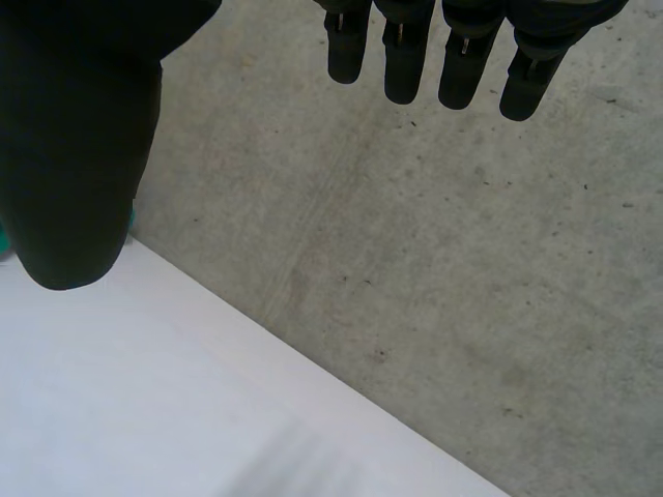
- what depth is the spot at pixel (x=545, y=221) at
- 23.1 in.
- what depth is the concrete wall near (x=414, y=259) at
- 25.5 in.
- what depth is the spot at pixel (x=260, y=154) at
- 29.0 in.
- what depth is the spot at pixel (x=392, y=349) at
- 25.9 in.
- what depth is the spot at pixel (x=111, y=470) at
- 12.6 in.
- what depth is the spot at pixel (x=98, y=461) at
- 12.7 in.
